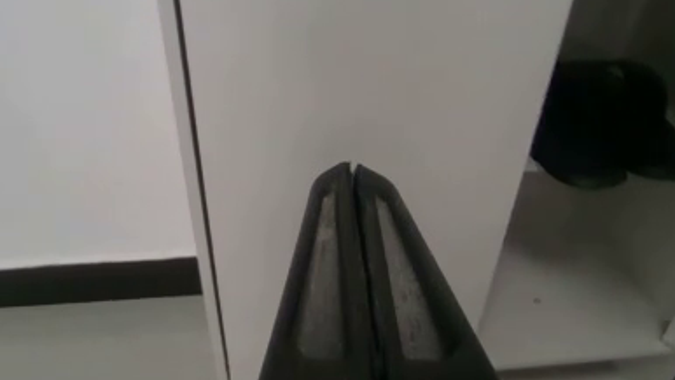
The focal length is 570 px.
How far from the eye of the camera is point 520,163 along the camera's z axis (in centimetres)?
42.2

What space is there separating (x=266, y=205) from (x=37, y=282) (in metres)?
0.498

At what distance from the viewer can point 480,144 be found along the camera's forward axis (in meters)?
0.402

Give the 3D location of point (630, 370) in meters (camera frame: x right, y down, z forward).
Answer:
(0.349, 0.216, 0.693)

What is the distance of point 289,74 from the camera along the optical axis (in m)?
0.341

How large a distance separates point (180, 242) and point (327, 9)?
49.5cm

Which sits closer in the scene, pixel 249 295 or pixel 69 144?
pixel 249 295

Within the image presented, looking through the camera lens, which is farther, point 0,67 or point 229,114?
point 0,67

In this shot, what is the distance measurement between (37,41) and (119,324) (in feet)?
1.227

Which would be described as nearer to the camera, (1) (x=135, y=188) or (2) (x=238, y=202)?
(2) (x=238, y=202)

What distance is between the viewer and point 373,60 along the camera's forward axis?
34.7 centimetres

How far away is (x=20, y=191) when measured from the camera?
66.2 centimetres

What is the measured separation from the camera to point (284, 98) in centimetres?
34.9

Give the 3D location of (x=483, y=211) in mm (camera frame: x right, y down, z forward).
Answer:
(110, 16, 442)

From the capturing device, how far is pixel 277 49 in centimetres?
33.0

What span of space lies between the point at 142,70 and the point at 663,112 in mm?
520

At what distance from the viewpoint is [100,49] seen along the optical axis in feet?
1.908

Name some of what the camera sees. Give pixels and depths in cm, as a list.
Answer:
- closed door (380, 62): 34.9 cm
